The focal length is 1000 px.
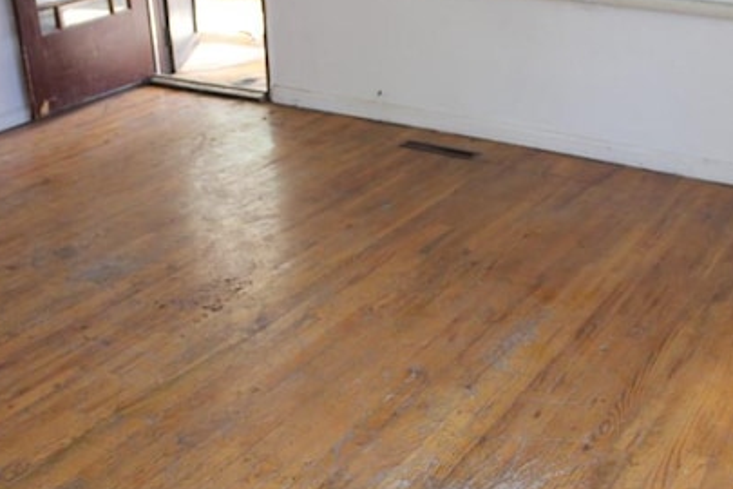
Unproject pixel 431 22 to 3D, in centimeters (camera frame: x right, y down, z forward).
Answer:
(33, -112, 509)

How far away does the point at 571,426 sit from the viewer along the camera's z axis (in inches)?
112

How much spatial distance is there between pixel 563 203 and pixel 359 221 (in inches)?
35.2

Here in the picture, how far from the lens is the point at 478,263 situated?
3.81 meters

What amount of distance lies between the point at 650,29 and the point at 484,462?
2537 mm

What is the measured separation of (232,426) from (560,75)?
2.69 meters

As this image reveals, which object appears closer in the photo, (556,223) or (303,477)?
(303,477)

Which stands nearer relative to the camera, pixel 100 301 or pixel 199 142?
pixel 100 301

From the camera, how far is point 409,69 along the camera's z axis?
5237 mm

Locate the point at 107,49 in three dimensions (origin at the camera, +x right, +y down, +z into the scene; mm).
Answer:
(-1531, -1150, 5873)

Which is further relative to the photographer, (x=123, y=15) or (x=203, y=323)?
(x=123, y=15)

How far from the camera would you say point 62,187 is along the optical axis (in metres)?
4.65

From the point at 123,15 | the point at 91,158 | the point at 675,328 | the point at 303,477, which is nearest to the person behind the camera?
the point at 303,477

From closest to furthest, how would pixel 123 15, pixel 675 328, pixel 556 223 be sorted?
pixel 675 328 → pixel 556 223 → pixel 123 15

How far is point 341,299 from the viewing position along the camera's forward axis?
3.56m

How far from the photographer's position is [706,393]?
2984 millimetres

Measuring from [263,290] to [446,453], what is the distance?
115 cm

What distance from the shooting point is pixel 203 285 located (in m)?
3.68

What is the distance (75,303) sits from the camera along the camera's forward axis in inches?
141

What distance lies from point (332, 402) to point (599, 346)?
0.91m

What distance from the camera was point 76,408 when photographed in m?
2.96

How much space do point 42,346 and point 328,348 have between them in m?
0.96

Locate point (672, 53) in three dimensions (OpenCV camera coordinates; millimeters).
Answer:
(1341, -837, 4470)
